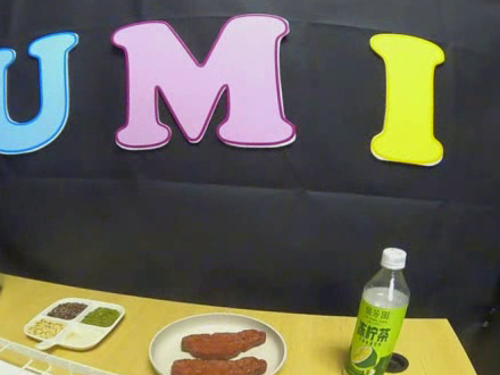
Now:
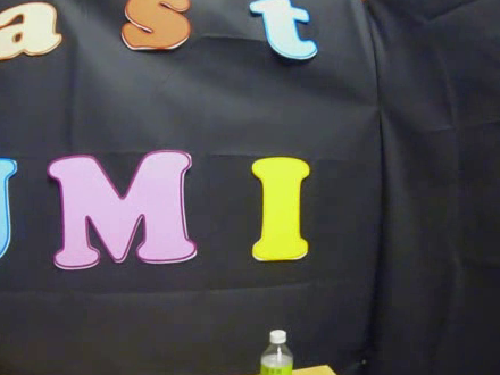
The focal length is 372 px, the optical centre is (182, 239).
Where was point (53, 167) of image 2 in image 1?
[119, 35]
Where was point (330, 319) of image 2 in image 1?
[459, 256]
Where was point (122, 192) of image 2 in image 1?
[200, 59]
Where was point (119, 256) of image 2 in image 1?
[195, 134]
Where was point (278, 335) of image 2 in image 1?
[395, 256]
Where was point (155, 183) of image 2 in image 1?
[242, 49]
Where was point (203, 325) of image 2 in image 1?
[298, 239]
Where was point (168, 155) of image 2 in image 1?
[259, 19]
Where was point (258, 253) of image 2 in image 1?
[378, 150]
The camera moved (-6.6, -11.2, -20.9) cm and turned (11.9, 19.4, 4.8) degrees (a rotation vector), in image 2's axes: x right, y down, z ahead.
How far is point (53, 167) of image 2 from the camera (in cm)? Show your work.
In image 1: (119, 35)
Lens distortion: too large to triangulate
Estimated depth ≈ 84.4 cm
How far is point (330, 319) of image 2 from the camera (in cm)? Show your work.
In image 1: (459, 256)
Lens distortion: too large to triangulate
Estimated depth ≈ 97.1 cm
